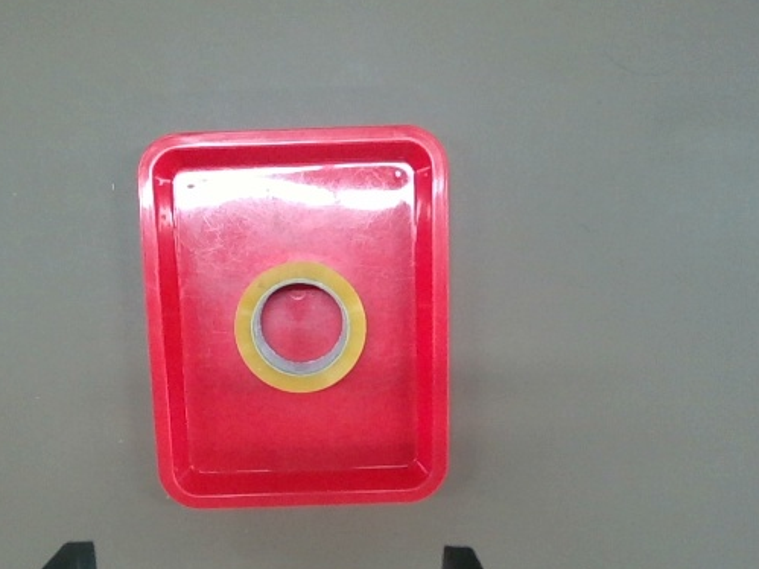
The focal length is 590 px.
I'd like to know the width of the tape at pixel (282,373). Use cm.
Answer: 11.1 cm
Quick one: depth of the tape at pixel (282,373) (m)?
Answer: 0.506 m
